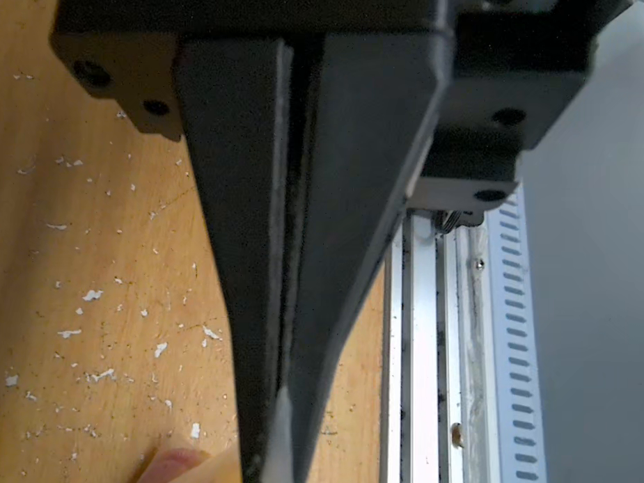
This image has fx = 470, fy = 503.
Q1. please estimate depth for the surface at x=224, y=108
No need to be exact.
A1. 0.08 m

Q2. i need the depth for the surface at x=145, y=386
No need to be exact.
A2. 0.25 m

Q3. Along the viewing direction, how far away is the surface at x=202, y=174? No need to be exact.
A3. 0.08 m

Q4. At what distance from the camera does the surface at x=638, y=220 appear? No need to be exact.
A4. 0.52 m

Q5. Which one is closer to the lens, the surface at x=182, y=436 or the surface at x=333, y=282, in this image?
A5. The surface at x=333, y=282

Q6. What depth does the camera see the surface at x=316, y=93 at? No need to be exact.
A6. 0.08 m

